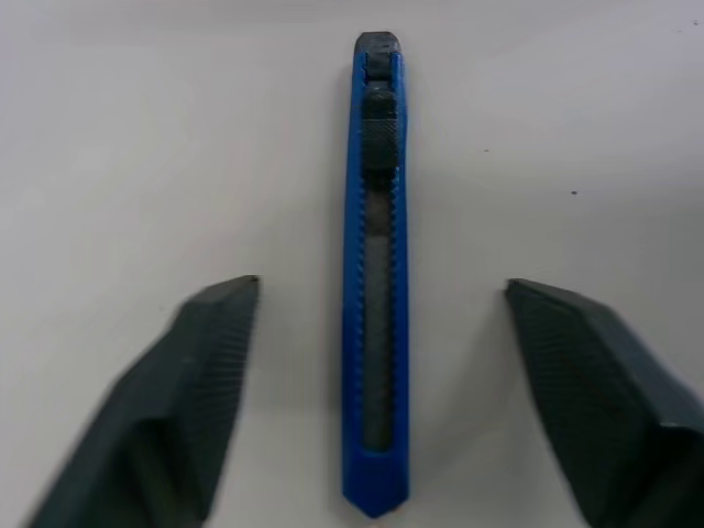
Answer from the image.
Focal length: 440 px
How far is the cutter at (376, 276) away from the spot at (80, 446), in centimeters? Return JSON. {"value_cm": 6.2}
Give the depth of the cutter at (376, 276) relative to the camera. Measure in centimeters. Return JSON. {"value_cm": 9.8}
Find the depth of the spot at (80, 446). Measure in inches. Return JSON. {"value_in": 2.4}
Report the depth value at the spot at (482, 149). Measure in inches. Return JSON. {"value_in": 4.7}
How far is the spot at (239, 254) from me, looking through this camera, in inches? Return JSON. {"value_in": 4.5}
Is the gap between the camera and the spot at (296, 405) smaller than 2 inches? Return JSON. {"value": false}
